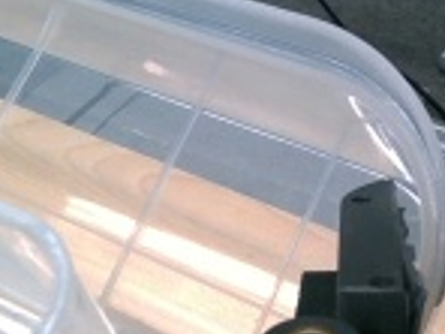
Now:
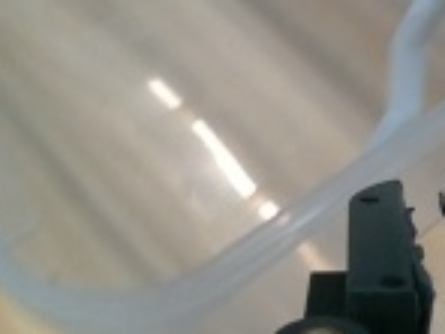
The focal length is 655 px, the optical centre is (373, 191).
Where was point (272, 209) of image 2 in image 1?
out of view
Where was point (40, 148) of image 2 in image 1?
out of view
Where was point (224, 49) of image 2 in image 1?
out of view
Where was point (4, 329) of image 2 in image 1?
out of view
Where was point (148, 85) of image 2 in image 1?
out of view
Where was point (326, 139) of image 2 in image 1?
out of view
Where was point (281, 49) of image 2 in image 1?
out of view
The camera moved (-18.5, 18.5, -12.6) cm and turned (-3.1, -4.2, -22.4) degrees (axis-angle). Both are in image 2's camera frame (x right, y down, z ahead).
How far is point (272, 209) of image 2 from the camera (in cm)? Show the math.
Same point in image 1: out of view, so can't triangulate
Depth by eye ≈ 26.2 cm
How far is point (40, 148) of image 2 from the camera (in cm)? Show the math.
Same point in image 1: out of view, so can't triangulate
Depth by eye ≈ 26.1 cm
